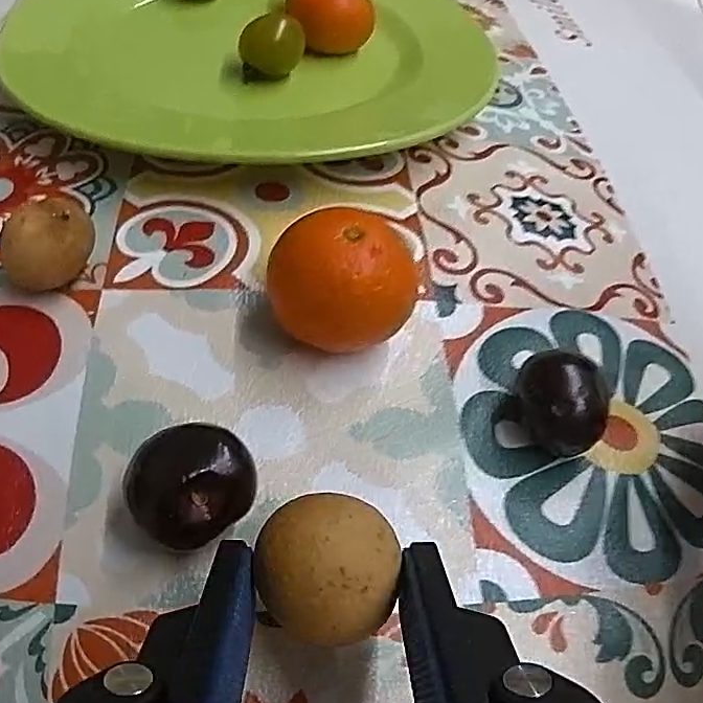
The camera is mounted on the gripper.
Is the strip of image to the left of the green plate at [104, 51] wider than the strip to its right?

no

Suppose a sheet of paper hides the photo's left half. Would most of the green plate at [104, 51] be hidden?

yes

